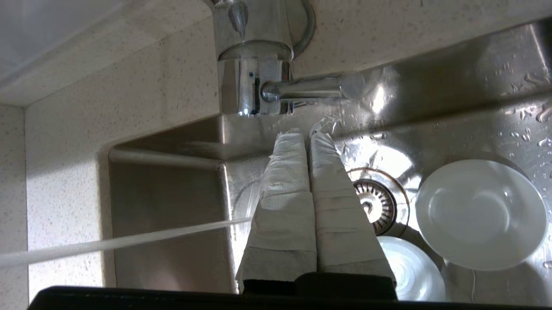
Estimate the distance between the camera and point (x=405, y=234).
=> ~37.1 cm.
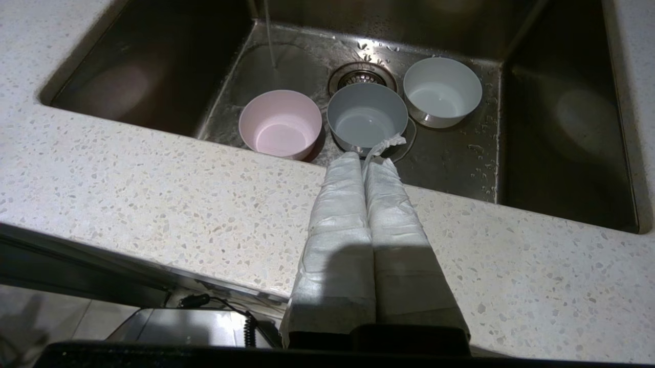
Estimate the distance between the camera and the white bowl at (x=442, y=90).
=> ~54.3 cm.
